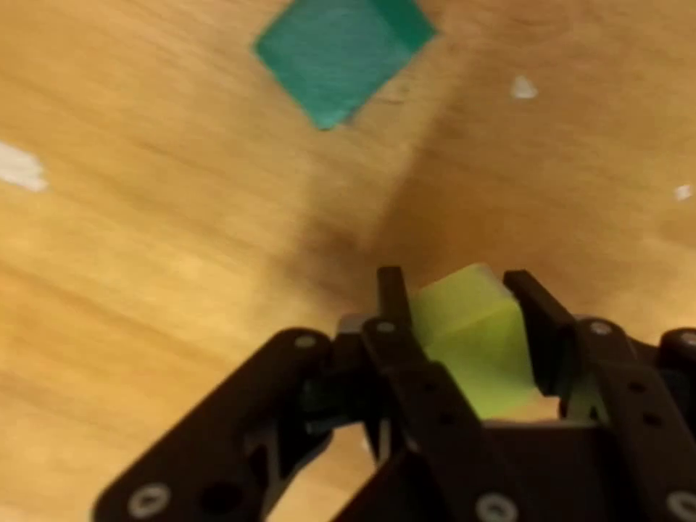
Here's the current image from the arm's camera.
Question: Based on this photo, what's the distance between the surface at x=213, y=77 and the surface at x=346, y=422? Tell me briefly.
Answer: 12.0 centimetres

Question: depth of the surface at x=378, y=109
Tell me briefly.
Answer: The camera is 17.6 centimetres from the surface at x=378, y=109.

Question: Find the depth of the surface at x=568, y=148. Tell me briefly.
Answer: Depth: 17.4 centimetres.

Question: How long would a straight line from the surface at x=386, y=157 to the surface at x=568, y=148 be? Tell me briefly.
Answer: They're about 6.0 centimetres apart.

Question: Camera-to-surface at x=346, y=422 range? Tell me briefly.
Answer: About 12.2 centimetres.

